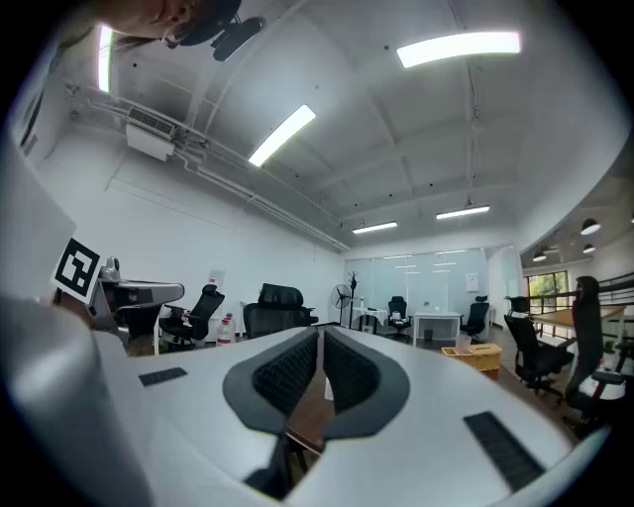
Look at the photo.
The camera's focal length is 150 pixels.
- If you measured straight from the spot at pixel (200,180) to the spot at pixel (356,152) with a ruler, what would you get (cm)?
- 311.1 cm
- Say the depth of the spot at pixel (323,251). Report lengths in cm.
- 482.0 cm
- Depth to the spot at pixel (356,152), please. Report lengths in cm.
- 260.0 cm
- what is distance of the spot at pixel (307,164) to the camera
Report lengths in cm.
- 301.1 cm
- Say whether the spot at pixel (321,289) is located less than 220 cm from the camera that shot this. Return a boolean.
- false
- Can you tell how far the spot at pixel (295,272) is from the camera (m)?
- 3.852 m
